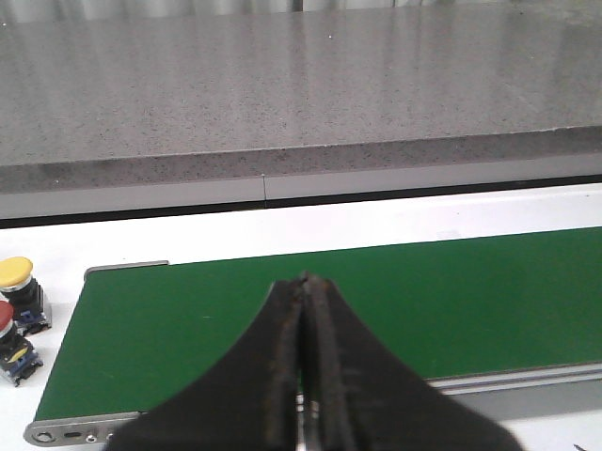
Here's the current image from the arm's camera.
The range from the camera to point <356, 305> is 16 in.
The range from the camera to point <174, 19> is 41 in.
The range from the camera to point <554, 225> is 23 in.
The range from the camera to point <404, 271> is 17 in.
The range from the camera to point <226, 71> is 30 in.
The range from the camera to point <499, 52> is 32 in.
